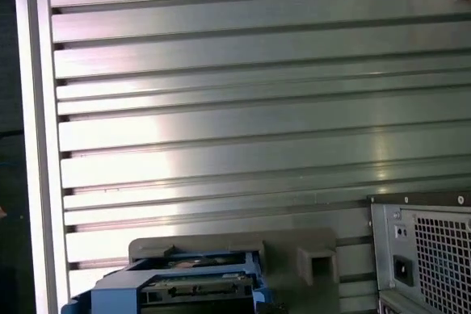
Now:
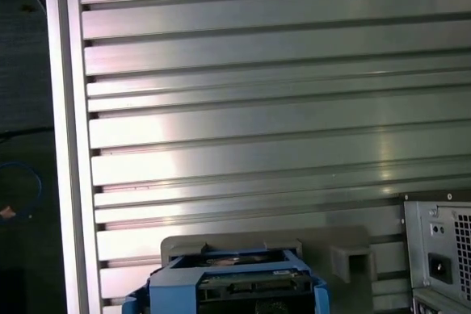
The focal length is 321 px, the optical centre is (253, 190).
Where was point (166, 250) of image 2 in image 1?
[134, 252]
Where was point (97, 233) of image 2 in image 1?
[66, 235]
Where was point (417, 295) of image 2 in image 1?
[382, 296]
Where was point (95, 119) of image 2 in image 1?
[66, 122]
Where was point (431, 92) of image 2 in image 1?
[399, 95]
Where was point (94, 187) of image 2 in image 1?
[63, 190]
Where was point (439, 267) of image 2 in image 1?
[402, 269]
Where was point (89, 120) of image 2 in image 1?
[59, 123]
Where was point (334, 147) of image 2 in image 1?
[301, 149]
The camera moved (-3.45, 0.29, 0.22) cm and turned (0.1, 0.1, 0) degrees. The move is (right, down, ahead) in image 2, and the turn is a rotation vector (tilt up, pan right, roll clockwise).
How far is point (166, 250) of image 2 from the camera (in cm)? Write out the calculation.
Match in image 1: (134, 252)
Lens distortion: small
Without the rotation = (134, 252) rotated by (-0.1, -0.1, 0) degrees = (133, 253)
Disparity in x = 133 - 166 = -33 px
Pixels from centre = 133 - 253 = -120 px
Depth = (focal length * move right - pixels from centre * move ahead) / disparity = (321 * (-3.45) - (-120) * 0.22) / (-33) = (-1107.45 - (-26.4)) / (-33) = -1081.05 / (-33) = 32.8 cm
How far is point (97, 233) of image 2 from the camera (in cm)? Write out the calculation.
Match in image 1: (66, 235)
Lens distortion: small
Without the rotation = (66, 235) rotated by (-0.1, -0.1, 0) degrees = (65, 236)
Disparity in x = 65 - 97 = -32 px
Pixels from centre = 65 - 253 = -188 px
Depth = (focal length * move right - pixels from centre * move ahead) / disparity = (321 * (-3.45) - (-188) * 0.22) / (-32) = (-1107.45 - (-41.36)) / (-32) = -1066.09 / (-32) = 33.3 cm
